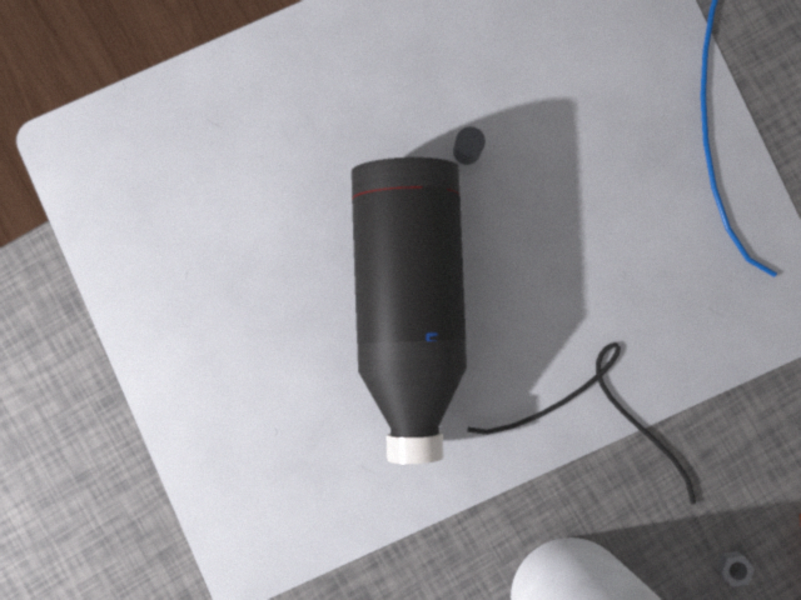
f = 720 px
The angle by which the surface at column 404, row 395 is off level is 30°.
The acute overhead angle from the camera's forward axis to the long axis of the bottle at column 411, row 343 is 0°.
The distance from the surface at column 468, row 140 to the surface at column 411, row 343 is 12.2 cm.
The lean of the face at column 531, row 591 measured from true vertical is 2°.
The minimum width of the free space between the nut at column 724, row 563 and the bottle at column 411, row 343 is 17.2 cm.
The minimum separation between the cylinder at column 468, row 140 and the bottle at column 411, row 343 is 1.0 cm.
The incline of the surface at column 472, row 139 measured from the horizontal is 0°.
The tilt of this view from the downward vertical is 2°.
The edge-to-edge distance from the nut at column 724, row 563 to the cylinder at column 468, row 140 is 26.5 cm.
